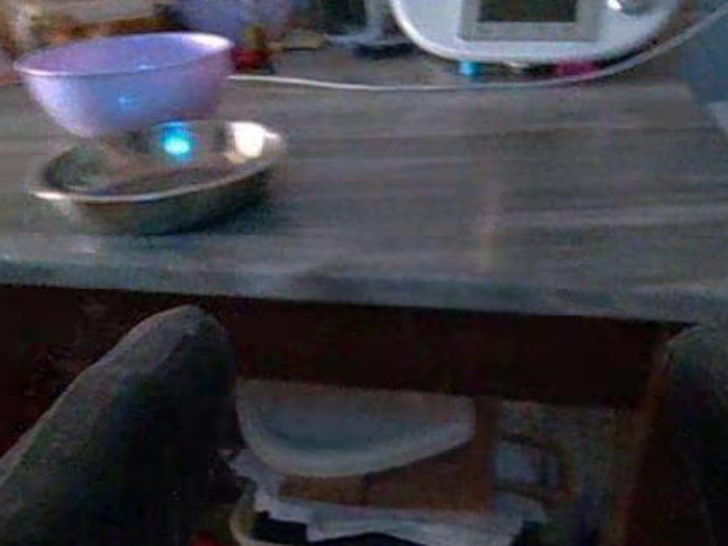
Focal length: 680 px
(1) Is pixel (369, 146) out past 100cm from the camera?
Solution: No.
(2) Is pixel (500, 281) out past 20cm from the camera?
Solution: Yes.
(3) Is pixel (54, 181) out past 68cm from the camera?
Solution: No.
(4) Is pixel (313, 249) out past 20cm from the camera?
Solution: Yes.
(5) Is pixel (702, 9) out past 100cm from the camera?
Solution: No.
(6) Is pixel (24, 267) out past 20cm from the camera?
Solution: Yes.
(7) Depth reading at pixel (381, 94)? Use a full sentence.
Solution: The depth at pixel (381, 94) is 64.6cm.
